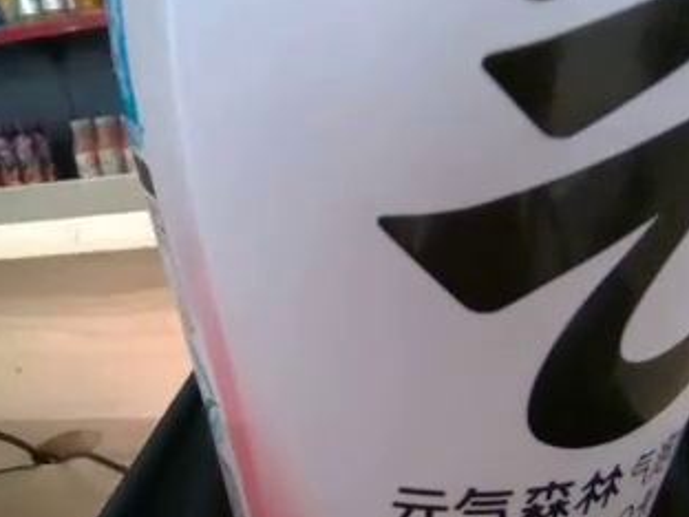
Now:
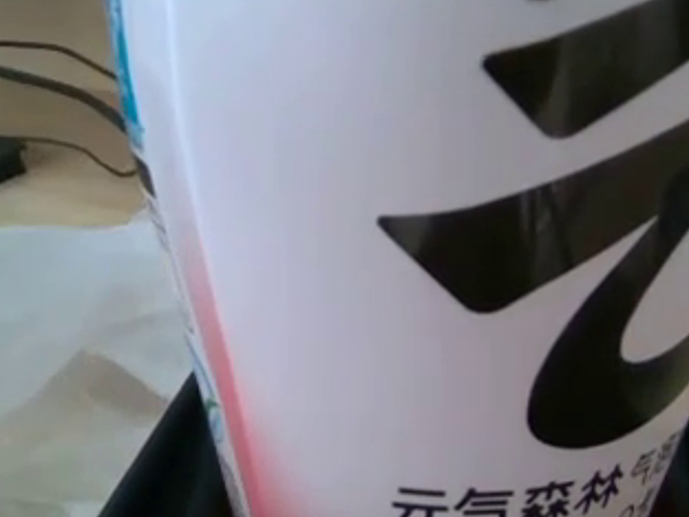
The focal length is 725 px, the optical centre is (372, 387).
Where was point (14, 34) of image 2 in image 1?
out of view
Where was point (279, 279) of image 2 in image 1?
moved
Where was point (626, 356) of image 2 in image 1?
on the gripper
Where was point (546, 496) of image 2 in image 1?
on the gripper
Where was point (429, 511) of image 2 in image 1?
moved
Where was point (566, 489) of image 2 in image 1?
on the gripper
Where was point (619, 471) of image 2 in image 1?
on the gripper
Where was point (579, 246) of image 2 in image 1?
on the gripper
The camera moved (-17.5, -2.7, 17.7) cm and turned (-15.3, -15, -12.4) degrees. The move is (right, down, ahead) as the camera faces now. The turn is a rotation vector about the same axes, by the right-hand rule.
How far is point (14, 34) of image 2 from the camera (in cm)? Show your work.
Same point in image 1: out of view, so can't triangulate
Depth by eye ≈ 54.3 cm
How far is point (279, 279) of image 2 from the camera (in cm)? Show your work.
Same point in image 1: it moved, so can't triangulate
Depth by eye ≈ 5.8 cm
